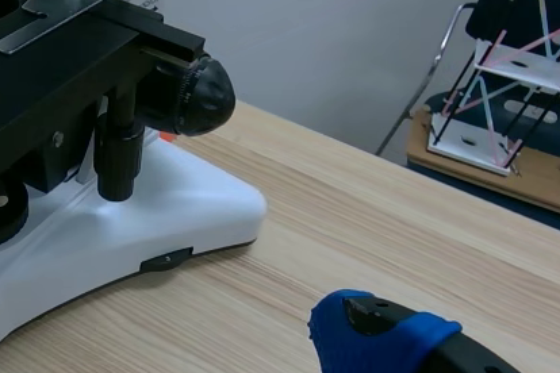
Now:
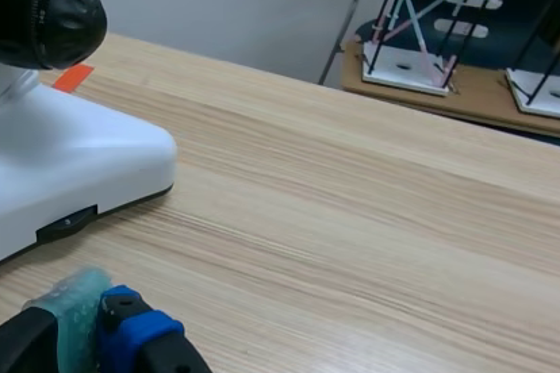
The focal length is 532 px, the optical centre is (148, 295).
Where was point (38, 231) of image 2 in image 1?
[142, 263]
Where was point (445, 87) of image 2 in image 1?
[507, 167]
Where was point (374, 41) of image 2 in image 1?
[443, 113]
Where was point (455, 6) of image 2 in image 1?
[528, 91]
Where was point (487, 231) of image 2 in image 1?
[531, 319]
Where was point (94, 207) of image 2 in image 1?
[190, 248]
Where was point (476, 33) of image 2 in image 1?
[547, 118]
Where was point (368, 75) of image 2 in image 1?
[433, 145]
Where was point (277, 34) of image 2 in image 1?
[349, 92]
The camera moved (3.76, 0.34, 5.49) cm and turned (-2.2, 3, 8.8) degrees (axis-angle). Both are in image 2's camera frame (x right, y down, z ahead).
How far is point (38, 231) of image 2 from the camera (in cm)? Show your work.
In image 1: (142, 263)
Lens distortion: small
Corrected for the turn = (142, 263) rotated by (2.2, -3, -8.8) degrees = (108, 246)
Disparity in x = 108 - 38 = 70 px
Pixels from centre = 108 - 148 = -40 px
Depth = (focal length * move right - pixels from centre * move ahead) / disparity = (532 * 3.76 - (-40) * 5.49) / 70 = (2000.32 - (-219.6)) / 70 = 2219.92 / 70 = 31.7 cm
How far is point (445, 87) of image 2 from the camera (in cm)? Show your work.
In image 1: (507, 167)
Lens distortion: too large to triangulate
Depth ~ 97.9 cm
